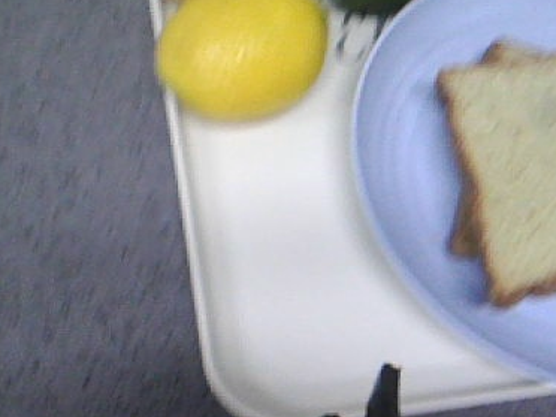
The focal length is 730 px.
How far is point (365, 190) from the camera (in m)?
0.306
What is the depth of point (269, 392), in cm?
29.7
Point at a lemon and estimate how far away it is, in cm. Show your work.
Location: (241, 53)
Endpoints: (157, 49), (325, 49)
Span in pixels = 325 − 157 = 168 px
True span ≈ 6.7 cm
Depth = focal length × true span / span in pixels = 730 × 6.7 / 168 = 29.1 cm
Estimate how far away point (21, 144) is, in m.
0.308
